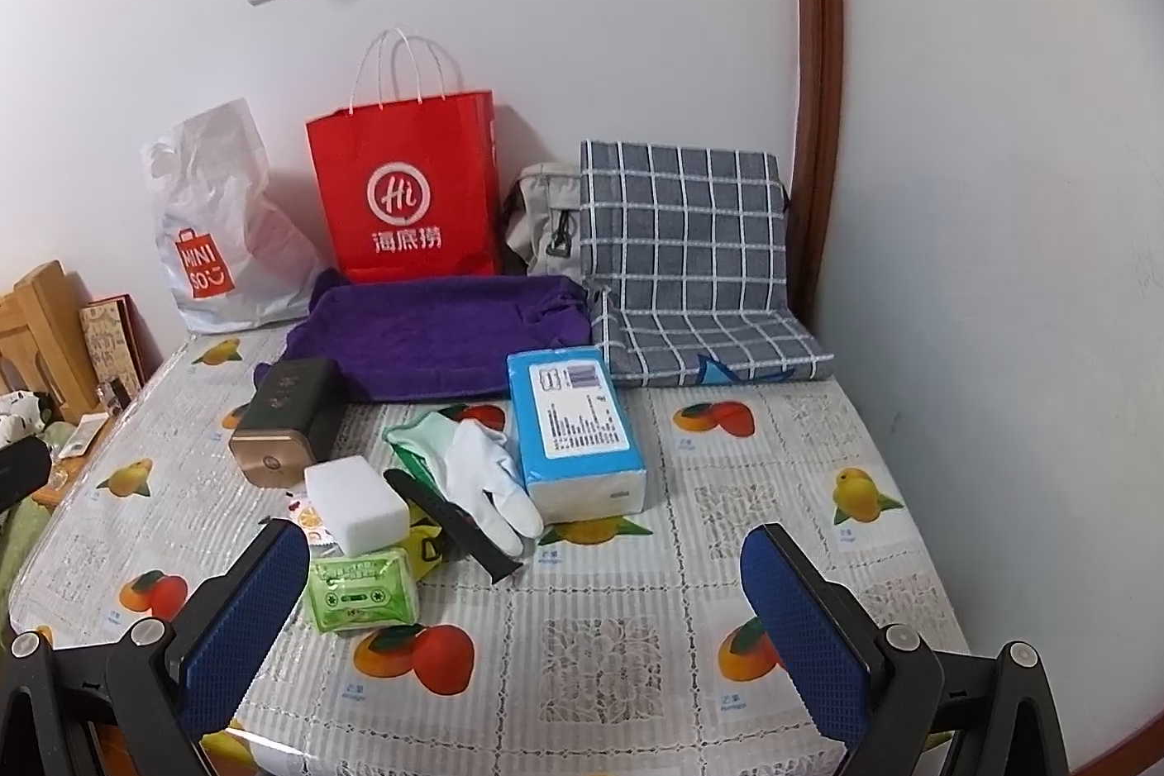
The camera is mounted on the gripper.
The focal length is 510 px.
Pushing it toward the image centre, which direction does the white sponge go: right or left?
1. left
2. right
2
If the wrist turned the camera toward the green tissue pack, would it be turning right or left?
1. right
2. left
2
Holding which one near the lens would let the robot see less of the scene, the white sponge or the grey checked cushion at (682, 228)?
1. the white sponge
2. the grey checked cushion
2
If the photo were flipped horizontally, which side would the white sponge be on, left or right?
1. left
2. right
2
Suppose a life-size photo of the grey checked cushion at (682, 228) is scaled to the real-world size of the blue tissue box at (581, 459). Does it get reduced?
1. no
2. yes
2
